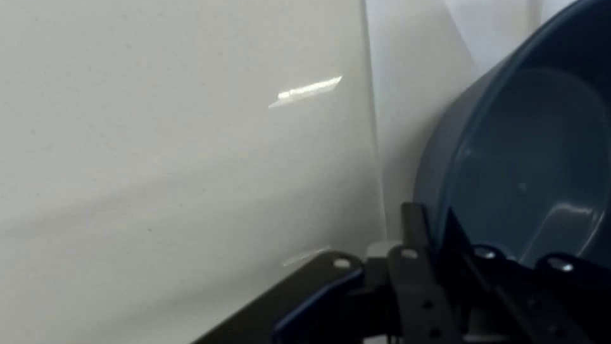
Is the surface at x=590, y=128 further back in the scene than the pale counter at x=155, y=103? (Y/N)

Y

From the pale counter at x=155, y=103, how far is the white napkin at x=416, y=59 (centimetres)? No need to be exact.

Approximately 11 centimetres

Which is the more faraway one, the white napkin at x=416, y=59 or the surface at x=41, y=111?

The white napkin at x=416, y=59

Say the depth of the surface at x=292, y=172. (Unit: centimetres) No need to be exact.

Approximately 20 centimetres

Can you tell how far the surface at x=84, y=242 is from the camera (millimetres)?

Approximately 183 millimetres

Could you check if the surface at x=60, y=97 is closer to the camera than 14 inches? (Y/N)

Y

